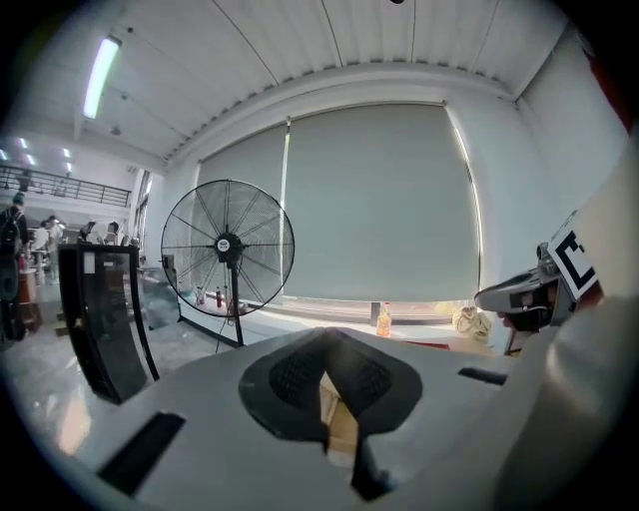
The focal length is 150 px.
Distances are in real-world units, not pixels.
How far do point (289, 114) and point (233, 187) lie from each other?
1.34m

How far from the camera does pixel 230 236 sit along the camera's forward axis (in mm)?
780

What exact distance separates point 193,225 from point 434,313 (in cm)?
193.8

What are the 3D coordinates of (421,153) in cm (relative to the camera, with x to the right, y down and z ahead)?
(87.9, -86.3, 103.7)

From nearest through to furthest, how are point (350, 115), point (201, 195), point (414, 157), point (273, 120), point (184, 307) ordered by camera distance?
point (201, 195) < point (414, 157) < point (350, 115) < point (273, 120) < point (184, 307)

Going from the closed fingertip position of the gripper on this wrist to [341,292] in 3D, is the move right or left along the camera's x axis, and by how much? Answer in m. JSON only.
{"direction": "right", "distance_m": 0.163}

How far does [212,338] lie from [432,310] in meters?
2.40

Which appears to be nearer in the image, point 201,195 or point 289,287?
point 201,195

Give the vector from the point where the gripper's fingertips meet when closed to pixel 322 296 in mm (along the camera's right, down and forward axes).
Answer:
(7, 338, 1158)

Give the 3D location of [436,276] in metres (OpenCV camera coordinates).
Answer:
(0.903, 0.199, 1.006)

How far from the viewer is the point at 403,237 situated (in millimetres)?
1089

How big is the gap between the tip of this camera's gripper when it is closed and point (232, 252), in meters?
0.84

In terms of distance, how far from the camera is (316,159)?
4.316ft

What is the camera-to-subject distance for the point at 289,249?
33.58 inches

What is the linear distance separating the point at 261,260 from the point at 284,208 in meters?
0.72

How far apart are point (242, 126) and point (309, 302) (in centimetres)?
228.6

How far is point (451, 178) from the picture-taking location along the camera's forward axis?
0.97 metres

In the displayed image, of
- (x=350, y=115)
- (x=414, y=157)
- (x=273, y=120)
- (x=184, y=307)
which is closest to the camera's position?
(x=414, y=157)

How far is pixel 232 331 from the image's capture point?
134.8cm

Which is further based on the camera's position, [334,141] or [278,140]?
[278,140]

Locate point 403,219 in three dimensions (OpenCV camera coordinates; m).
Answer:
(0.650, -0.257, 1.091)

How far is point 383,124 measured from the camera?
112.8 centimetres

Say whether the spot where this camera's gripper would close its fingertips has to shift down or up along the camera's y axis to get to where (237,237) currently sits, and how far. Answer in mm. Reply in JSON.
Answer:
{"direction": "up", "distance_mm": 138}

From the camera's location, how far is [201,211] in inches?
29.17

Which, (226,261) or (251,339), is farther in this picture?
(251,339)

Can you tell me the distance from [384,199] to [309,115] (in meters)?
1.30

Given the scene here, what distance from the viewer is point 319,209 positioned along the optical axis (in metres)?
1.29
